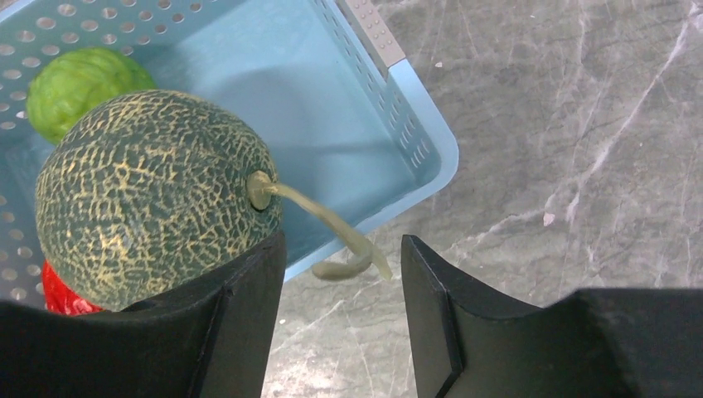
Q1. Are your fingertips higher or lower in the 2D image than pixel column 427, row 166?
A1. In the 2D image, the fingertips appear lower than pixel column 427, row 166.

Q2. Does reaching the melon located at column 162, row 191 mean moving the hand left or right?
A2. It's left for the melon located at column 162, row 191.

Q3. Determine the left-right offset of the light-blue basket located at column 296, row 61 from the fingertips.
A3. About 1.6 inches left, I think.

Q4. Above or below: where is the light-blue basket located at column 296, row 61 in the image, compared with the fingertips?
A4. The light-blue basket located at column 296, row 61 appears above the fingertips in the image.

